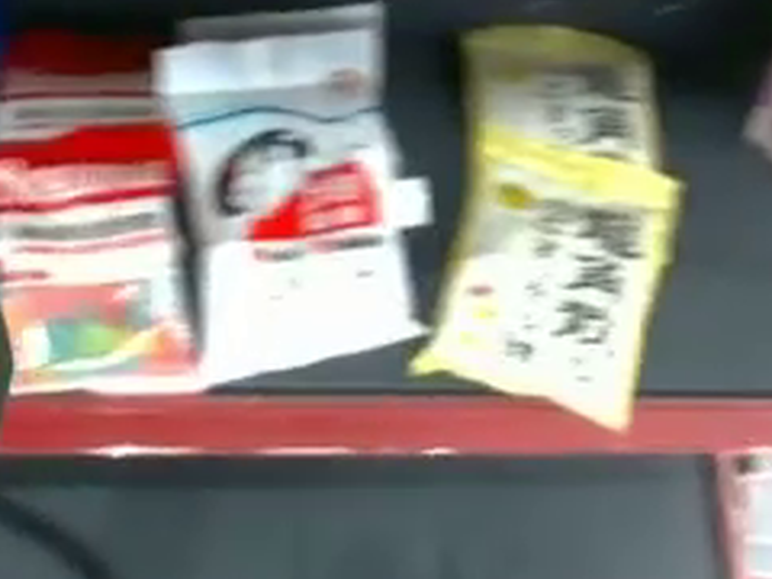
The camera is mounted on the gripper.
the yellow snack bag located at column 570, row 213 width across (mm):
128
depth of the yellow snack bag located at column 570, row 213 (mm):
692
